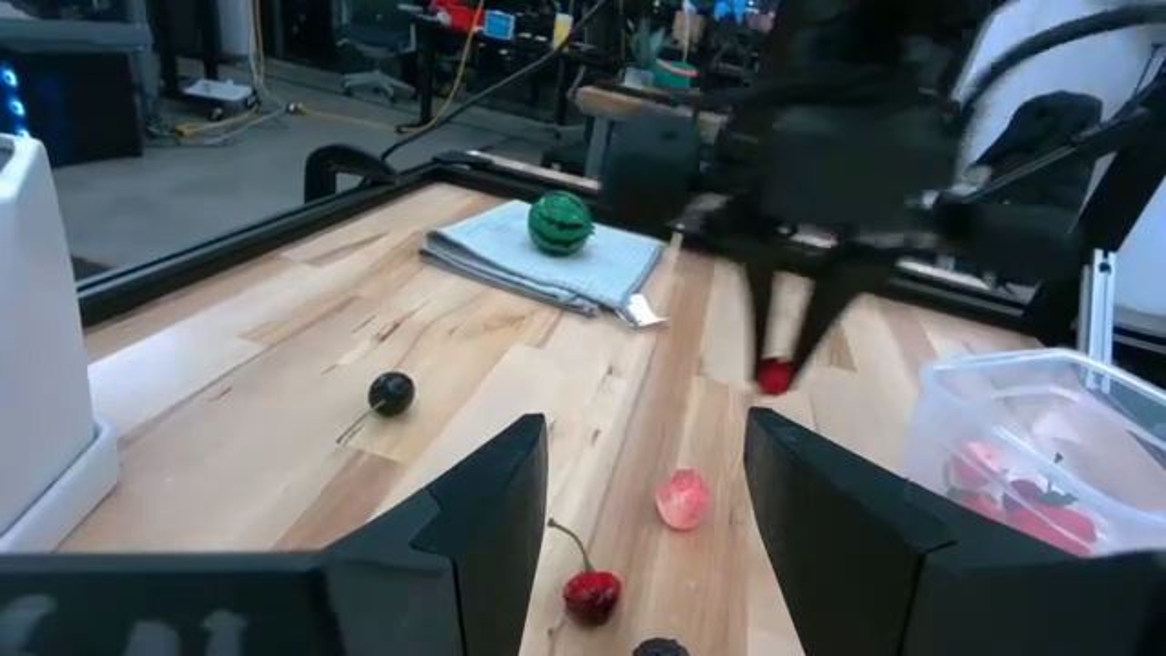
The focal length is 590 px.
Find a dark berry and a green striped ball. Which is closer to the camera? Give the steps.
Dark berry: at (390, 394), depth: about 32.6 cm
Green striped ball: at (560, 223), depth: about 54.8 cm
Compare the depths: 32.6 < 54.8
Closer: dark berry
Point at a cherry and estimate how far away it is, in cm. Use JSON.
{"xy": [775, 379], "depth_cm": 29.0}
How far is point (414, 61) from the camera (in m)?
4.22
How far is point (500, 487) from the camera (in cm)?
7.5
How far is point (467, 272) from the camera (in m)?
0.52
